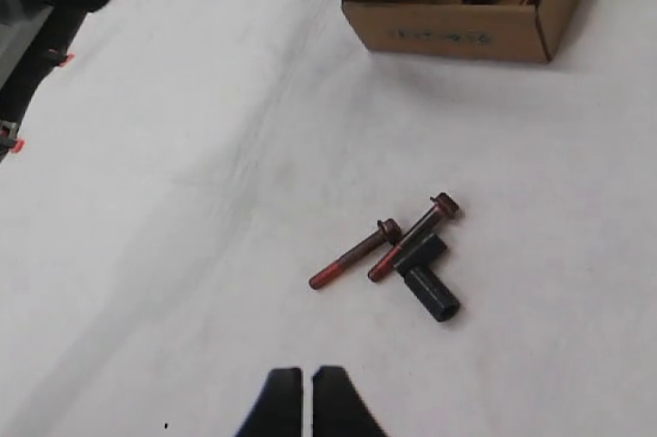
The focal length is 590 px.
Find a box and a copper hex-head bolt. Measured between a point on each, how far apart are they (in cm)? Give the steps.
Box: at (399, 11), depth ≈ 42.1 cm
Copper hex-head bolt: at (388, 232), depth ≈ 38.8 cm
Offset in the image plane ≈ 15.8 cm
Depth offset = 42.1 − 38.8 = 3.3 cm
Straight-line distance = √(offset in the image plane² + depth offset²) = √(15.8² + 3.3²) = 16.1 cm
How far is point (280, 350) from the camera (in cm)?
41.0
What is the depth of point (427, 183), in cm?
40.5
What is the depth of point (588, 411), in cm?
30.0
